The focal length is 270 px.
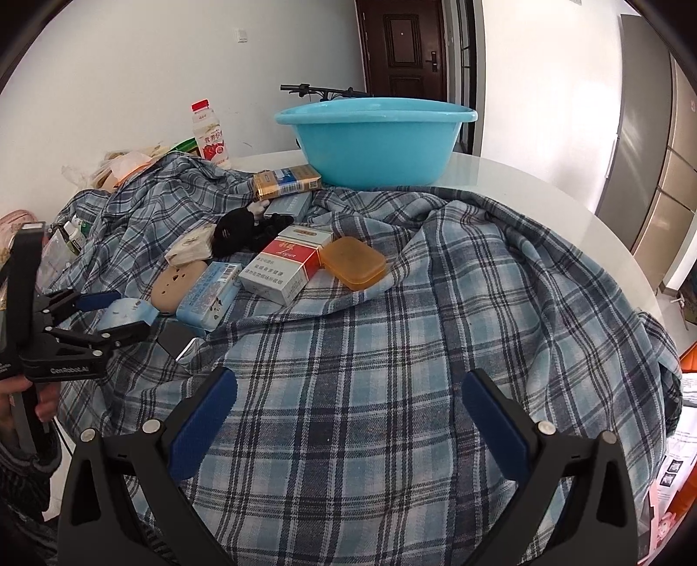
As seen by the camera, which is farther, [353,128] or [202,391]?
[353,128]

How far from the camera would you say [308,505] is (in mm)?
122

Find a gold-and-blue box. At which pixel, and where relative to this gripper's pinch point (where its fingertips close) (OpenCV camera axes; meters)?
(286, 182), offset (-0.079, -0.179, 0.192)

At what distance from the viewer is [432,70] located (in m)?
2.713

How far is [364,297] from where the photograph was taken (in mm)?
216

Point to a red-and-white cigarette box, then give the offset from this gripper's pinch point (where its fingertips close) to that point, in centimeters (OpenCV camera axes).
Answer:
[286,266], offset (-5.5, -5.9, 10.7)

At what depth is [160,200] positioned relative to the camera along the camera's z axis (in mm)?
332

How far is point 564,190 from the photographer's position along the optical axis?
1229 mm

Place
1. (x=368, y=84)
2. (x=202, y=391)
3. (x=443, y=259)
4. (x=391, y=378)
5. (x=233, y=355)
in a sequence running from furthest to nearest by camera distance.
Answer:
1. (x=368, y=84)
2. (x=443, y=259)
3. (x=233, y=355)
4. (x=391, y=378)
5. (x=202, y=391)

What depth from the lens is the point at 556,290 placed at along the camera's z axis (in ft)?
0.656

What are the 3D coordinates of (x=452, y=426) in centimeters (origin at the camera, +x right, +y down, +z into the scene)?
(6.8, 8.7, 14.8)

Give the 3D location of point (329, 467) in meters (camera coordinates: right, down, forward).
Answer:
(-0.011, 0.108, 0.140)

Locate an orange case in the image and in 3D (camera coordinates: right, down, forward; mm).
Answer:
[352, 262], at (5, -27, 239)

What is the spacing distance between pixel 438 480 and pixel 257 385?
0.142 m

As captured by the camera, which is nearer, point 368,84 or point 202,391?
point 202,391

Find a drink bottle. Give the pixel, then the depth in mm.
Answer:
(210,135), 467 mm

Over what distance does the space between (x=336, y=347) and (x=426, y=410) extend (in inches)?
3.24

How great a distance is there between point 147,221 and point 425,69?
13.666 ft

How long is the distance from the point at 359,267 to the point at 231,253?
15.6 centimetres

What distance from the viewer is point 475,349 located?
18.1 centimetres

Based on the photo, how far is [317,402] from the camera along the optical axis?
0.560 feet
